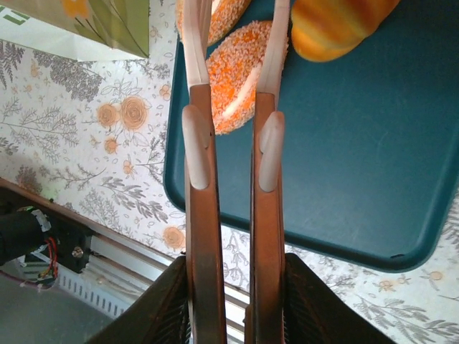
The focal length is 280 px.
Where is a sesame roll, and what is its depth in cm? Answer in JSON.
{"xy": [233, 72], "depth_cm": 22.5}
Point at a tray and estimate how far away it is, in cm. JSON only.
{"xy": [358, 179], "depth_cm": 25.1}
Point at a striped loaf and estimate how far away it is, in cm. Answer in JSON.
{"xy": [337, 25], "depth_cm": 20.3}
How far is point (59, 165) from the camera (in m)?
0.39
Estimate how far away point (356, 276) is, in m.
0.27
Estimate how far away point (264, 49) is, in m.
0.22
